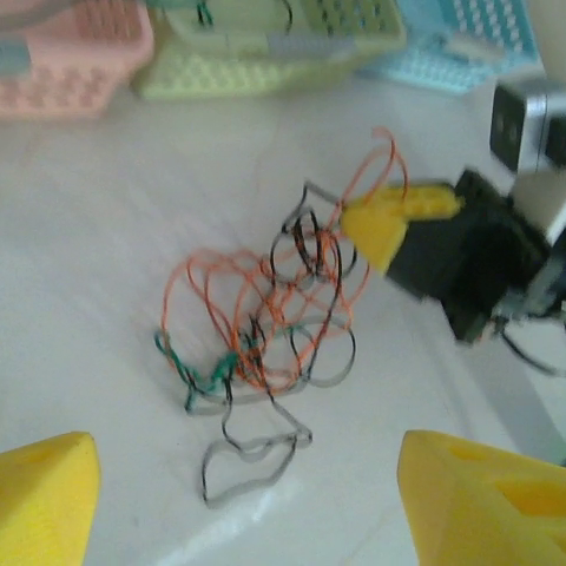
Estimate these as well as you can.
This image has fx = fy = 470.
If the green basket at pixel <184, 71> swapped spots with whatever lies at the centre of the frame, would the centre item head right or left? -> Left.
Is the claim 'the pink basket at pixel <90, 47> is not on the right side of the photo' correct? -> Yes.
